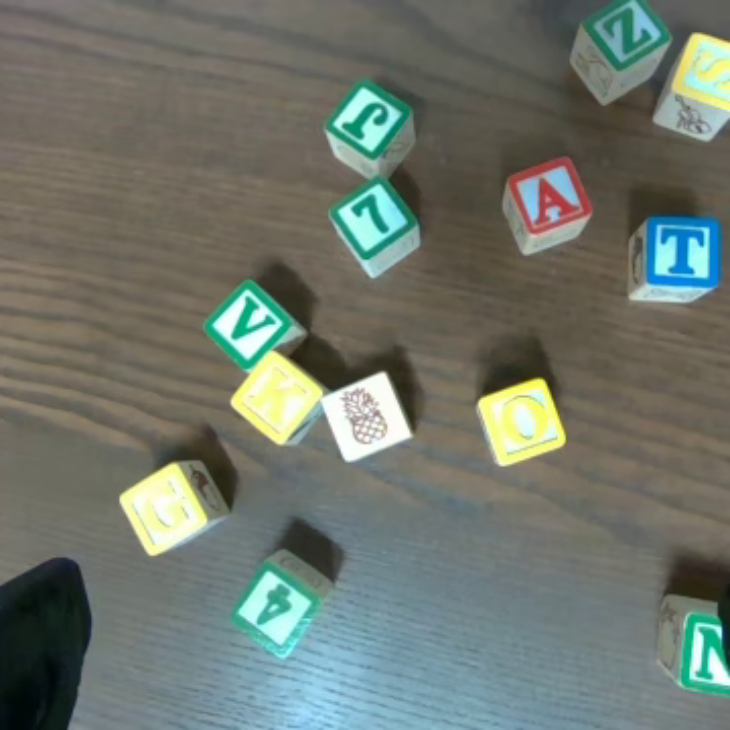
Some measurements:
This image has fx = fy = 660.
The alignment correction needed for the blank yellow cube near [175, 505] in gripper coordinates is 9.5 cm left and 10.5 cm down.
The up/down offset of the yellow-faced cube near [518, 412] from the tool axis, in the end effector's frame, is 6.6 cm down.
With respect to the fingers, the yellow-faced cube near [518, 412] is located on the right.
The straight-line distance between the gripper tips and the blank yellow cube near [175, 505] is 20.9 cm.
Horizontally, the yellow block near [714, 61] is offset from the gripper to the right.
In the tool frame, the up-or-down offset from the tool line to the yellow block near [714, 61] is 6.6 cm up.
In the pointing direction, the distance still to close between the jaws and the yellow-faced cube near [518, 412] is 16.8 cm.
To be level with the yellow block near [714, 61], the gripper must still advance 24.6 cm.
